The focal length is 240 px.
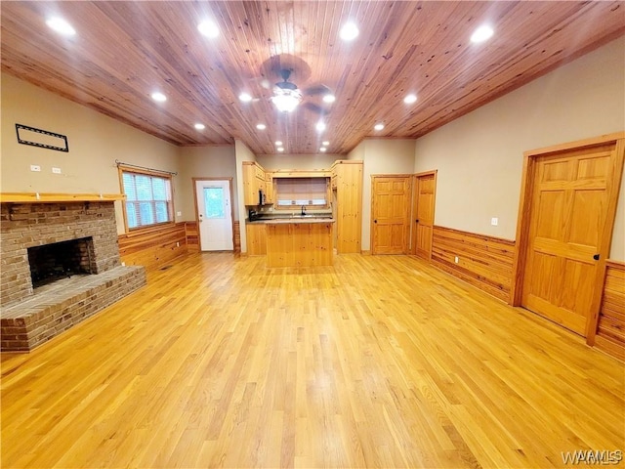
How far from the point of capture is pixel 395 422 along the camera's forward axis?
1621mm

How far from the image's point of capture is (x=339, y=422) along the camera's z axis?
162cm

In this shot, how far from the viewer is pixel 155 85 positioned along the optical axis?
300 centimetres

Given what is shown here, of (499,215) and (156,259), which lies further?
(156,259)

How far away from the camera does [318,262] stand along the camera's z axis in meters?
5.30

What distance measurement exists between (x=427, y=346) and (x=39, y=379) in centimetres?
347

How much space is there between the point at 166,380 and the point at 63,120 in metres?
3.87

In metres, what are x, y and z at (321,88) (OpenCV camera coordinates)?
(0.11, -1.79, 2.94)

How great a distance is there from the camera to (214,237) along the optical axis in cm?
684

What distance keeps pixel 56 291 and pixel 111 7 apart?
10.4 feet

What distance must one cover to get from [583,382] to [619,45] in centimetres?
294

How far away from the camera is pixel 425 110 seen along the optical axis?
404 centimetres

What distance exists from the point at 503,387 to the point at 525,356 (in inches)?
24.4

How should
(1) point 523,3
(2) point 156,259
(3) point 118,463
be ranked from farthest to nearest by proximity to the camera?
1. (2) point 156,259
2. (1) point 523,3
3. (3) point 118,463

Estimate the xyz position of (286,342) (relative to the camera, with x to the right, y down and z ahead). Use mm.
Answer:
(-272, 1135, 2527)

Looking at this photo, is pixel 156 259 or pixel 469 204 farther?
pixel 156 259

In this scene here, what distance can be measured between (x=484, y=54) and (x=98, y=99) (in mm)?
4908

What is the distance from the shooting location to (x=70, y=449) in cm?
144

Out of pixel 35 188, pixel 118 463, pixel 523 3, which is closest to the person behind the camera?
pixel 118 463

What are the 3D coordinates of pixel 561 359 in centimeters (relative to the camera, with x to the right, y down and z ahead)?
(231, 116, 223)

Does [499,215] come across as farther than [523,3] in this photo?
Yes

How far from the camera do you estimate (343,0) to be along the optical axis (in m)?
1.72

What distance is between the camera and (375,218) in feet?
20.0
